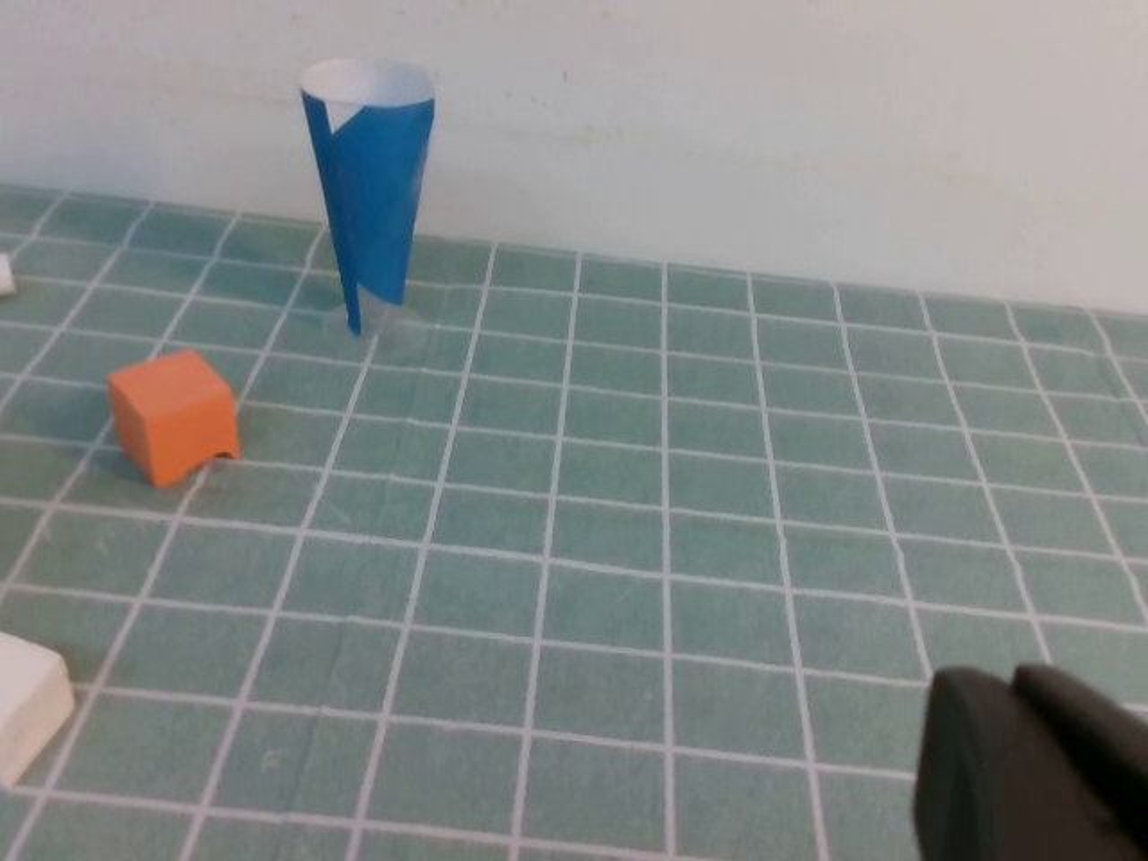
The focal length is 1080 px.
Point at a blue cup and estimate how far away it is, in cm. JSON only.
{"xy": [368, 108], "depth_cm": 44.0}
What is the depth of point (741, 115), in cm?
57.5
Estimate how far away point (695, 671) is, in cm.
41.9
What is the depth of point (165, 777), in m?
0.36
